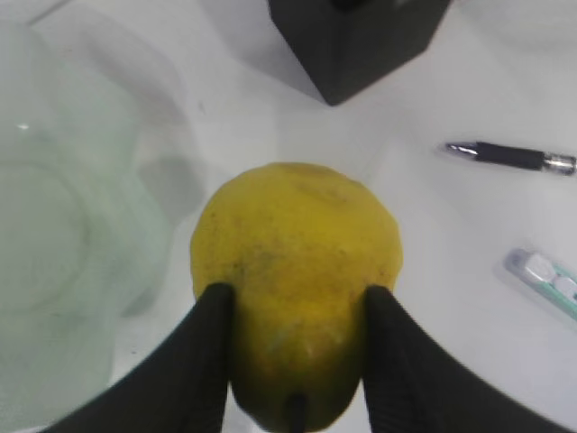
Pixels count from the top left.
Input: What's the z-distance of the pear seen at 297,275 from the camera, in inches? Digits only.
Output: 4.1
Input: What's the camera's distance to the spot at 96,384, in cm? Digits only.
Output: 25.7
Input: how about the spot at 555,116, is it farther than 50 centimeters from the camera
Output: no
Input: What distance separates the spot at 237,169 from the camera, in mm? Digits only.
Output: 269
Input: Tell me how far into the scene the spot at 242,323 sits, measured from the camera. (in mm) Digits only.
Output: 104
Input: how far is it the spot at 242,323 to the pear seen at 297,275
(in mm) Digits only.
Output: 17
